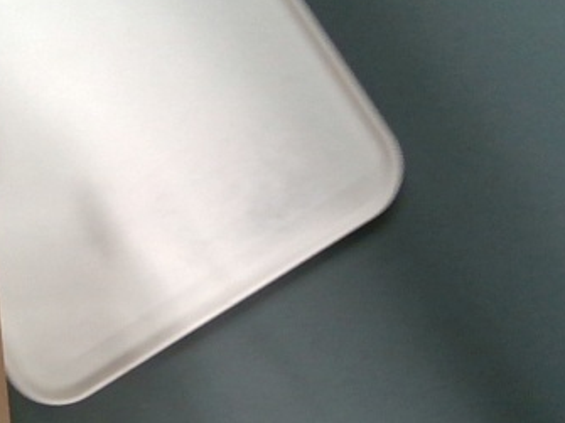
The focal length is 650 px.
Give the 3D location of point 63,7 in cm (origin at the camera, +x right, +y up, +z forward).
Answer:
(-14.1, 13.1, 41.6)

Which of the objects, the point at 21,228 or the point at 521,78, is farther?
the point at 521,78

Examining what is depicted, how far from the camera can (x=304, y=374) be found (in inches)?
15.47

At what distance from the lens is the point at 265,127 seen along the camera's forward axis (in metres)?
0.411

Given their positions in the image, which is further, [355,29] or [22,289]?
[355,29]

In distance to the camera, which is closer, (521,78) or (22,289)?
(22,289)

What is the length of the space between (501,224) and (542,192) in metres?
0.031

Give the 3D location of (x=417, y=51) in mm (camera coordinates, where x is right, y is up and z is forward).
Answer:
(81, 97, 423)

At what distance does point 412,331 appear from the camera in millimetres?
399

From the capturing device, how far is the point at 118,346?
0.389m

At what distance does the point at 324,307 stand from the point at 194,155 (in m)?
0.123

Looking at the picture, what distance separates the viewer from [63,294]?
392 millimetres

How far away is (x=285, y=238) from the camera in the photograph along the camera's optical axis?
0.402 metres

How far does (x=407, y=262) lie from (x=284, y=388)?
4.22 inches

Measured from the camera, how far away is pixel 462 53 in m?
0.424

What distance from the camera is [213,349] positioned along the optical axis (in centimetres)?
39.3

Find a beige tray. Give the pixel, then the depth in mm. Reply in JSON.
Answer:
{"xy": [164, 155], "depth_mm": 406}
